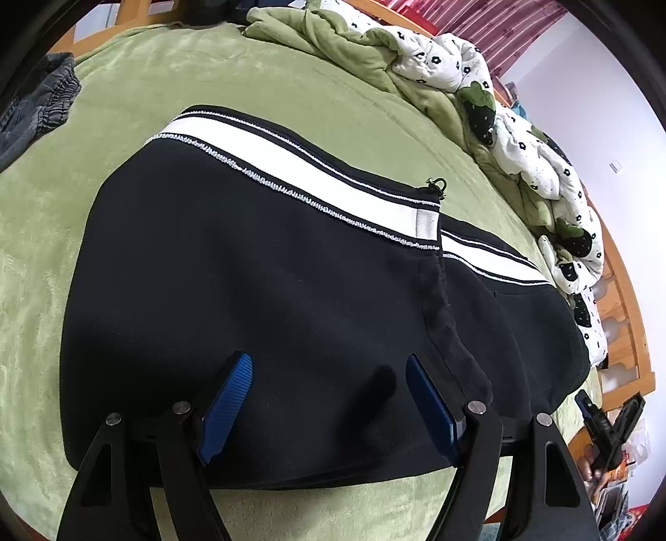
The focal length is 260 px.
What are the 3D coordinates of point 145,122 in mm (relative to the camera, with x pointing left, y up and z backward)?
(183, 166, -164)

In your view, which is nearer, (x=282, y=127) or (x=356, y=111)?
(x=282, y=127)

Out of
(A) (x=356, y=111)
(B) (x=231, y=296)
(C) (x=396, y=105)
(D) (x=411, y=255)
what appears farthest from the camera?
(C) (x=396, y=105)

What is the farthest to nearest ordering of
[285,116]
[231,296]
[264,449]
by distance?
[285,116], [231,296], [264,449]

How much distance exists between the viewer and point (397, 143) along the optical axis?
0.370 m

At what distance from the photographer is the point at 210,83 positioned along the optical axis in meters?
0.232

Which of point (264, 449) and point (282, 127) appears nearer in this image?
point (264, 449)

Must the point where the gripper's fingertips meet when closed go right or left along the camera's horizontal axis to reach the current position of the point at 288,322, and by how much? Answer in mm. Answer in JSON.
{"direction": "left", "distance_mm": 21}

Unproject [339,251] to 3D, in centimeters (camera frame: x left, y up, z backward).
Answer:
(-0.7, 2.5, -17.4)

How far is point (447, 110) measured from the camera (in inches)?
20.99

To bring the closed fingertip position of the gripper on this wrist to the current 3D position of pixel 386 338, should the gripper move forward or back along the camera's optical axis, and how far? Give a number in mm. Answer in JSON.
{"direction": "forward", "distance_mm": 31}

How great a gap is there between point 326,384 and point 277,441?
40 mm

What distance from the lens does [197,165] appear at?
0.422ft

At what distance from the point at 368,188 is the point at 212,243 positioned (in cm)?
13.9

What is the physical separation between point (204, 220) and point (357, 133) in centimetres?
28.7

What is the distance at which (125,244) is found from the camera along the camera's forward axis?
0.096 m

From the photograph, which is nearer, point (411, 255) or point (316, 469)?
point (316, 469)

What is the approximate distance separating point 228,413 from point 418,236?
7.70 inches

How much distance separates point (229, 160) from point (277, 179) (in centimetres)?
3.7

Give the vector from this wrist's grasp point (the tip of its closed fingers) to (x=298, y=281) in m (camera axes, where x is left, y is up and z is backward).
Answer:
(0.017, 0.039, -0.015)

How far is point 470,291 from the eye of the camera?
0.236 m

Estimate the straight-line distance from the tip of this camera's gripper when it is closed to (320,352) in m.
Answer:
0.005

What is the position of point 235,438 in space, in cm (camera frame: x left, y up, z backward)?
(4.2, -6.8, -9.6)

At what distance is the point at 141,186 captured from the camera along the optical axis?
104 millimetres

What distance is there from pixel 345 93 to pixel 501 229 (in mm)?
436

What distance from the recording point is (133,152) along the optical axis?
0.147m

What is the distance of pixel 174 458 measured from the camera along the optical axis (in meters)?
0.048
